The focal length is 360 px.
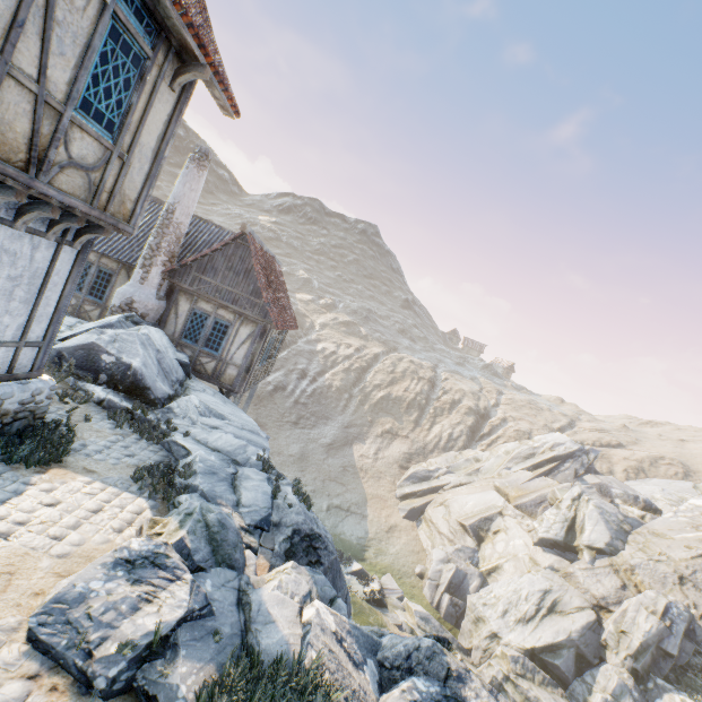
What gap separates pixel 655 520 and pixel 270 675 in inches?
1146

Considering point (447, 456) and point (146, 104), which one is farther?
point (447, 456)

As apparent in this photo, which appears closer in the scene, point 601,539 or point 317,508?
point 601,539

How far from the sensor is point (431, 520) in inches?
1138

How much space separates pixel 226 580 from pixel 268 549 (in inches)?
56.5

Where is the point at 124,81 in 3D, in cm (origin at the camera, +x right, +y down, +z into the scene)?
(-315, -375, 506)

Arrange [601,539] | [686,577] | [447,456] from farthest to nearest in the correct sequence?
[447,456], [601,539], [686,577]

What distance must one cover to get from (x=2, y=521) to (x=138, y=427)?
3836 mm

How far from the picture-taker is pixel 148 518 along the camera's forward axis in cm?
530

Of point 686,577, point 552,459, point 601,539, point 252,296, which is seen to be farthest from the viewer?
point 552,459

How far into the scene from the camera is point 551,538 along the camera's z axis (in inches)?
913

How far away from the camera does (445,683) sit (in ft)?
15.3

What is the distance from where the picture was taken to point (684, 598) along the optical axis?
709 inches

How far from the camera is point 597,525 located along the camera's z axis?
22710 mm

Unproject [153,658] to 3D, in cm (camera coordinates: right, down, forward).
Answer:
(-192, 299, 353)

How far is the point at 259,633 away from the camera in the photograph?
14.2 feet

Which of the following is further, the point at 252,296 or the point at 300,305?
the point at 300,305

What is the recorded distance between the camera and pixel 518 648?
17.3m

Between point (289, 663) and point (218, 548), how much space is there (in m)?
1.80

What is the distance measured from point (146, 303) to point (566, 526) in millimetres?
27207

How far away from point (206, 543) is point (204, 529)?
0.76ft

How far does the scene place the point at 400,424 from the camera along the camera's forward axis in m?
42.4

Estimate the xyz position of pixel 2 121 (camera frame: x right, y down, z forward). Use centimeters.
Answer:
(-374, -246, 391)
